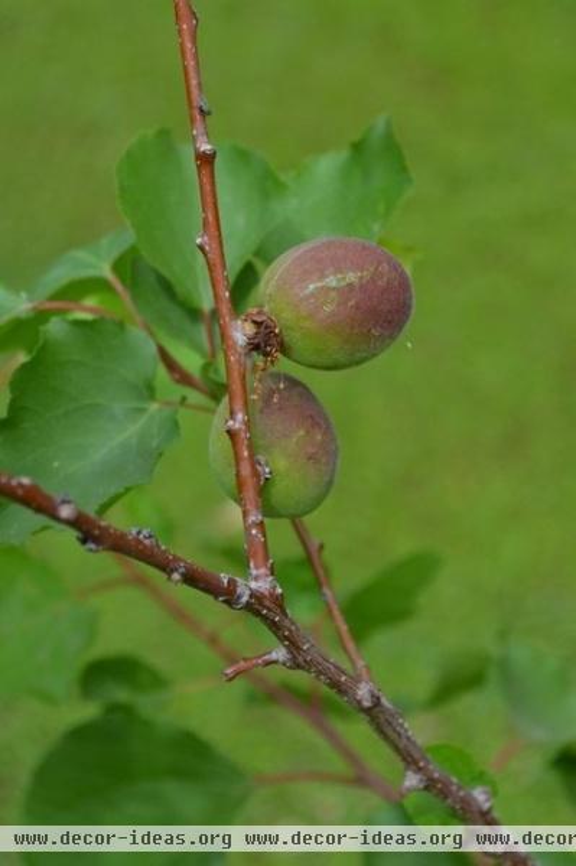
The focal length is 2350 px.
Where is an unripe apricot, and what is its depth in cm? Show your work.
Position in the image: (337, 300)
Edges: (264, 305), (412, 296)
Size in pixels = √((412 - 264)² + (305 - 296)²) = 148 px
Actual size ≈ 3.3 cm
Distance = focal length · actual size / size in pixels = 2350 · 3.3 / 148 = 52.4 cm
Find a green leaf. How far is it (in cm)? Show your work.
Position in the image: (134, 777)
Edges: (33, 774), (247, 780)
Size in pixels = √((247 - 33)² + (780 - 774)²) = 214 px
Actual size ≈ 6.2 cm
Distance = focal length · actual size / size in pixels = 2350 · 6.2 / 214 = 68.1 cm
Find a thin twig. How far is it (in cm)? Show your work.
Position in the image: (329, 596)
Edges: (296, 517), (364, 680)
Size in pixels = √((364 - 296)² + (680 - 517)²) = 177 px
Actual size ≈ 4.3 cm
Distance = focal length · actual size / size in pixels = 2350 · 4.3 / 177 = 57.1 cm
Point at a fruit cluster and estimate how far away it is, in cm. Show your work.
Position in the image: (322, 337)
Edges: (264, 513), (360, 241)
Size in pixels = √((360 - 264)² + (513 - 241)²) = 288 px
Actual size ≈ 6.4 cm
Distance = focal length · actual size / size in pixels = 2350 · 6.4 / 288 = 52.2 cm
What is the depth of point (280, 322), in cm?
52.5
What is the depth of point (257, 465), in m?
0.517
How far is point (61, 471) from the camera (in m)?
0.557
